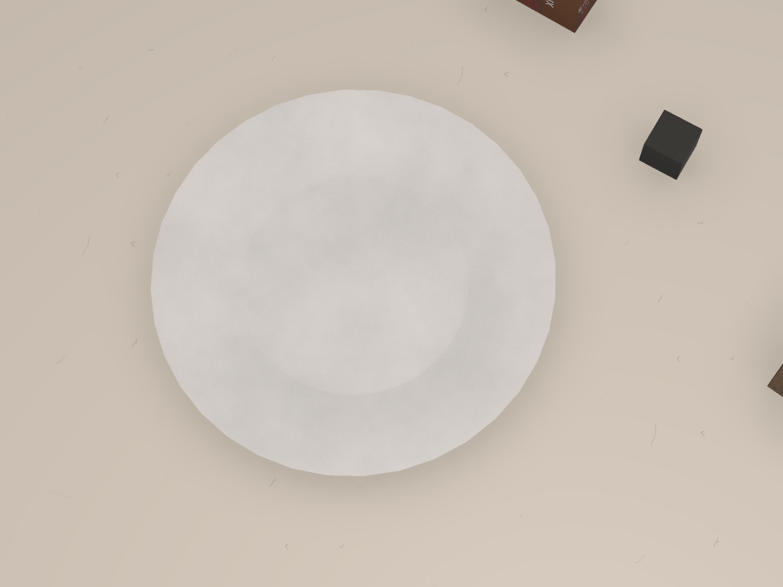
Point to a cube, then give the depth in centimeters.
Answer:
(670, 144), 88.5 centimeters

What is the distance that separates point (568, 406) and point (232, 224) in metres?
0.21

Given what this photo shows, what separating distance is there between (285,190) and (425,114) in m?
0.09

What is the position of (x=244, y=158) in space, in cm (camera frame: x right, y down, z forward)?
(-8.3, -7.6, 90.1)

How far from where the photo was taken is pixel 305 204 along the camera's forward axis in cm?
90.3

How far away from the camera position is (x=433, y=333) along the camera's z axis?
0.88m

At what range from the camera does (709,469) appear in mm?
856

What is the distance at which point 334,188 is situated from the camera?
2.969 feet

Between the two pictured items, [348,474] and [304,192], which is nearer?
[348,474]

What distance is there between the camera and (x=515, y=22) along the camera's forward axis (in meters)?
0.94

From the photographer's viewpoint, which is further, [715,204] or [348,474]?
[715,204]

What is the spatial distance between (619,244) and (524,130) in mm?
87

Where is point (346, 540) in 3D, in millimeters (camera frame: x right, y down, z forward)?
(-24, 132, 851)

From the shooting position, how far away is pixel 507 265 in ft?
2.89

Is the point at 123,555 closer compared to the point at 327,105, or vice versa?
the point at 123,555

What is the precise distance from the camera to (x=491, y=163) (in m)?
0.89

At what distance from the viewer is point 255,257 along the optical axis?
35.22 inches

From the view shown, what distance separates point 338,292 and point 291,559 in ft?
0.49
